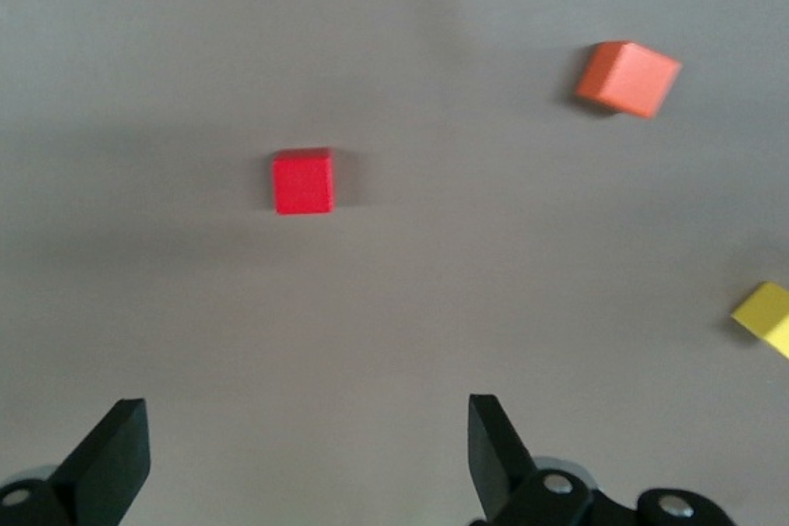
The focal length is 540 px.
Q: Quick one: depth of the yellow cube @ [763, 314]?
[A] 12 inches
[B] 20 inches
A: B
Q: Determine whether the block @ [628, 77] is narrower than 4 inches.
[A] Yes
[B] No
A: A
